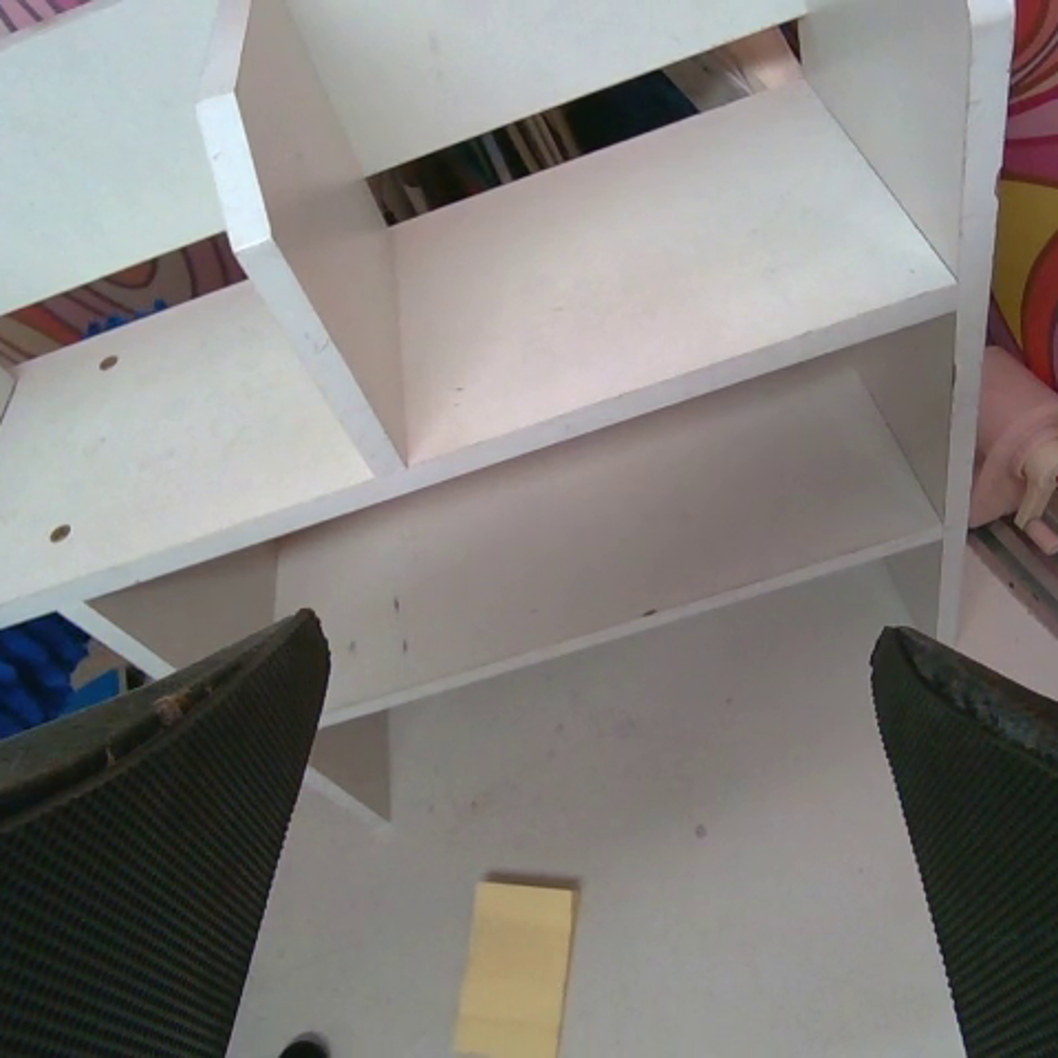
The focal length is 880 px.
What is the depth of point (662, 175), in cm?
34.0
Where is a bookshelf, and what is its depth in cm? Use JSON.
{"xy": [646, 386], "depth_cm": 27.5}
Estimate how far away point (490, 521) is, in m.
0.430
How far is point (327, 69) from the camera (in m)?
0.309
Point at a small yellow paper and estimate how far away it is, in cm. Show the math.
Position in the image: (519, 946)
Edge pixels: (468, 966), (564, 978)
Apparent size = √((564 - 468)² + (978 - 966)²) = 97 px
Real size ≈ 4.8 cm
Depth = focal length × real size / apparent size = 880 × 4.8 / 97 = 43.5 cm
